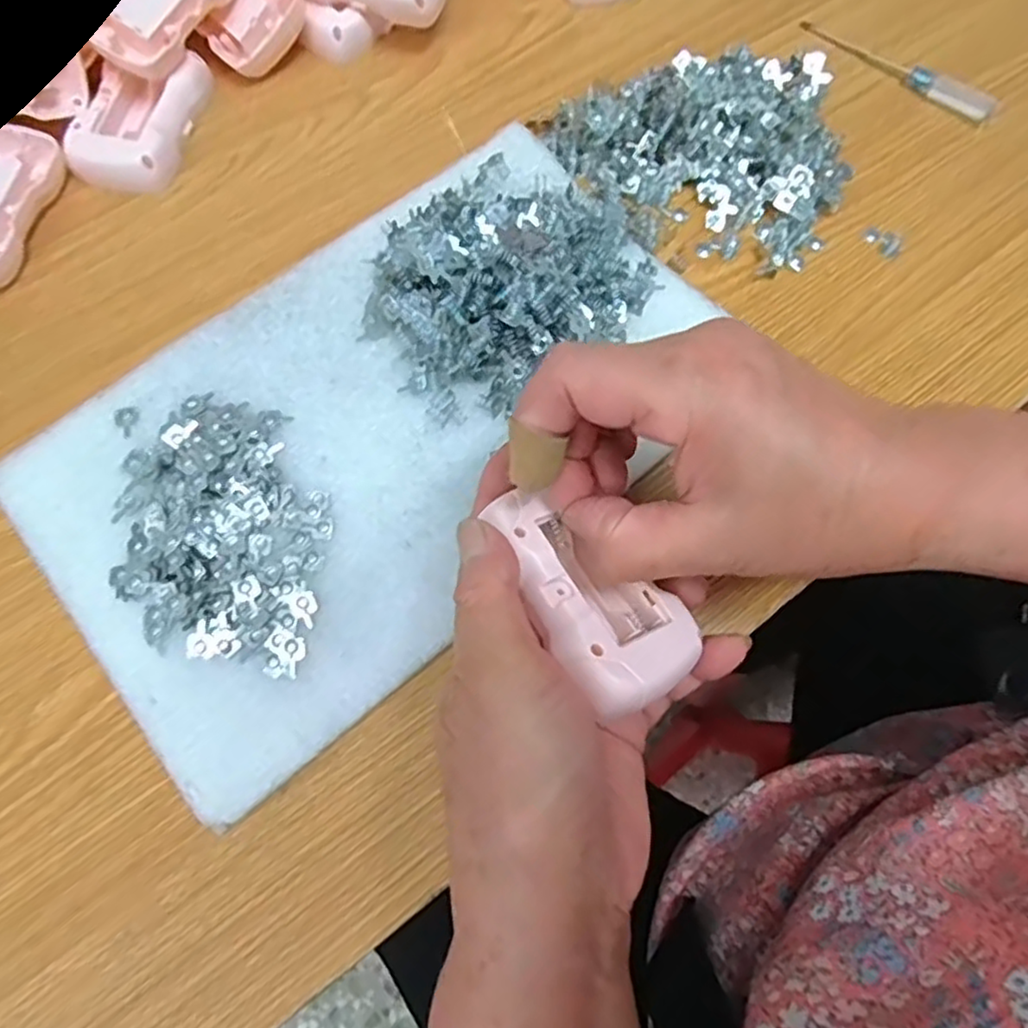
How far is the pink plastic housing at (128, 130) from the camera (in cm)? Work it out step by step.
Edges: (186, 51), (125, 192)
True span parallel to the image plane ≈ 8.0 cm
Span in the image = √((186 − 125)² + (192 − 51)²) = 154 px
Focal length ≈ 690 px
Distance = focal length × true span ÷ span in the image = 690 × 8.0 ÷ 154 = 35.8 cm
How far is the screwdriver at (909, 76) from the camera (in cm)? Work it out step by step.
Edges: (804, 20), (992, 115)
True span parallel to the image plane ≈ 12.0 cm
Span in the image = √((992 − 804)² + (115 − 20)²) = 211 px
Distance = focal length × true span ÷ span in the image = 690 × 12.0 ÷ 211 = 39.2 cm
